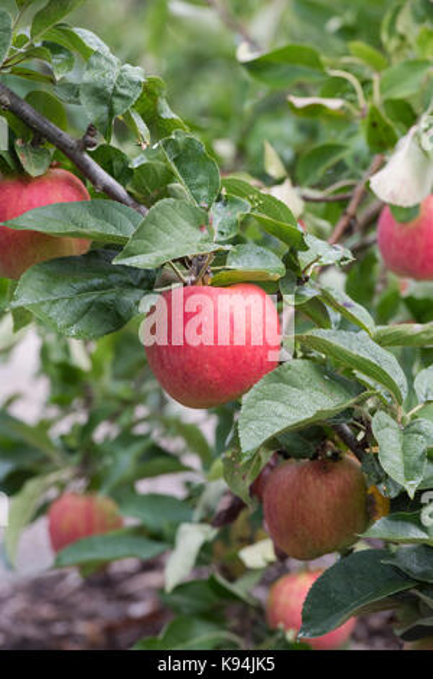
Prompt: Is the apple leaf @ (82, 293) small enough across to fit a 2cm opening? Yes or no?
Response: no

Prompt: More than 4cm wide: is that true of the ripe red apple @ (211, 341)? Yes or no?
Response: yes

Prompt: In this picture, how far from the camera is the apple leaf @ (82, 293)?
Response: 68.8cm

